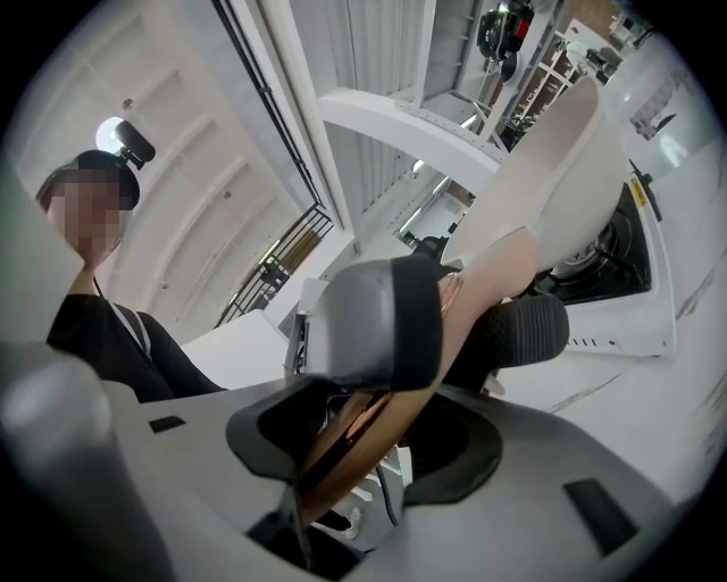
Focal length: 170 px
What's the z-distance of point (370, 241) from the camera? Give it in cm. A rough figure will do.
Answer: 462
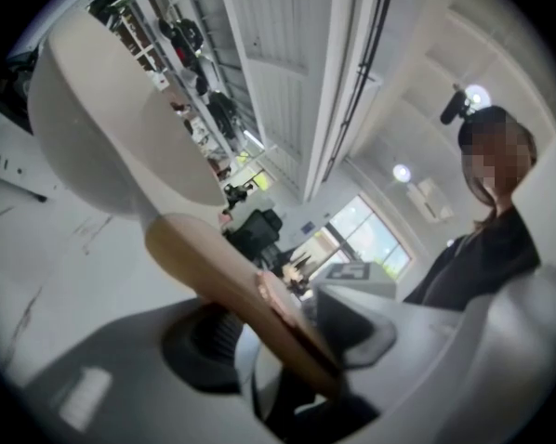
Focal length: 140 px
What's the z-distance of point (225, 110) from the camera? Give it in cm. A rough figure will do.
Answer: 94
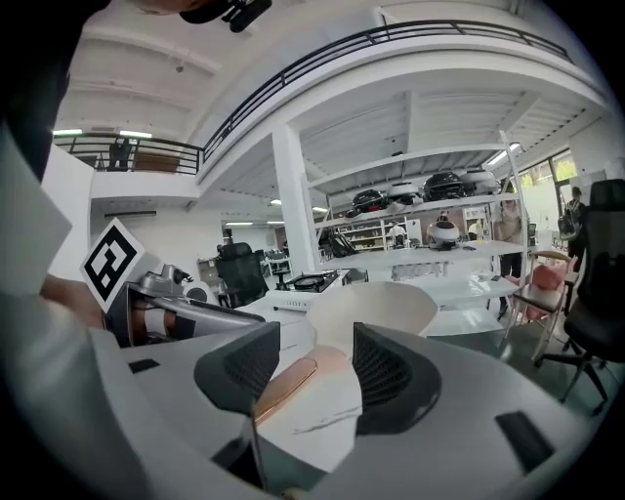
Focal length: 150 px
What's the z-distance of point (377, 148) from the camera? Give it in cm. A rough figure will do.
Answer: 233
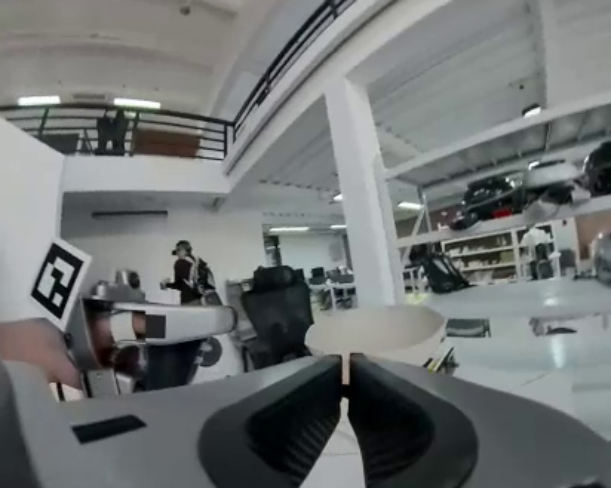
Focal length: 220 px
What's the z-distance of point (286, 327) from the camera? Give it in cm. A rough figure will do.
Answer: 153
